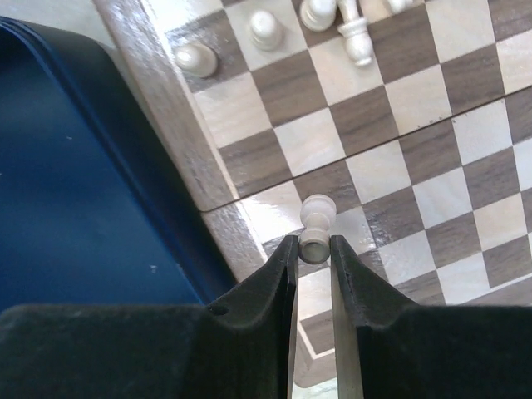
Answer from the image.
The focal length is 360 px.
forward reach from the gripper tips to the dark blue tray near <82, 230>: 4 cm
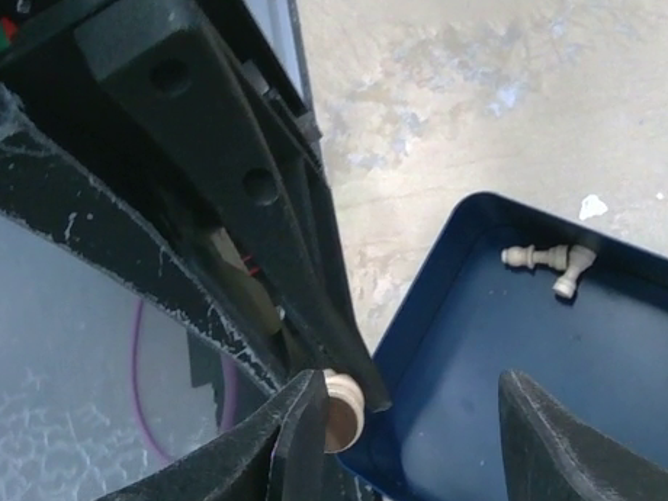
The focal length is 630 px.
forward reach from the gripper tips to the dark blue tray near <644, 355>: 13 cm
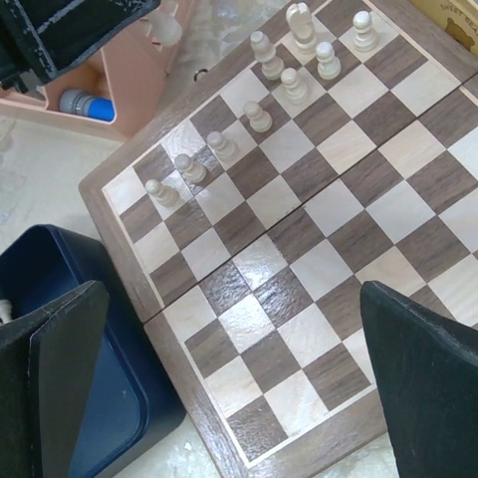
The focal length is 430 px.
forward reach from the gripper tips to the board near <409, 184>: 12 cm
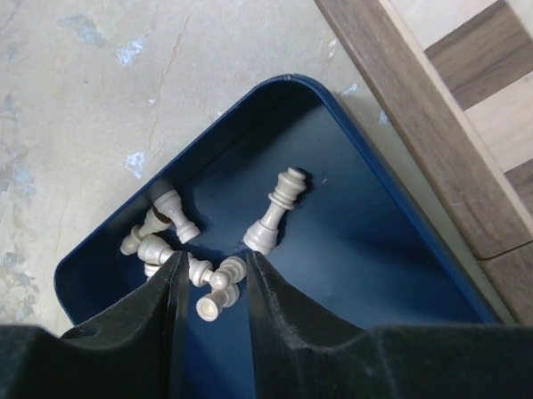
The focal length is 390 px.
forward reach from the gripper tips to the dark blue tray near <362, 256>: 3 cm
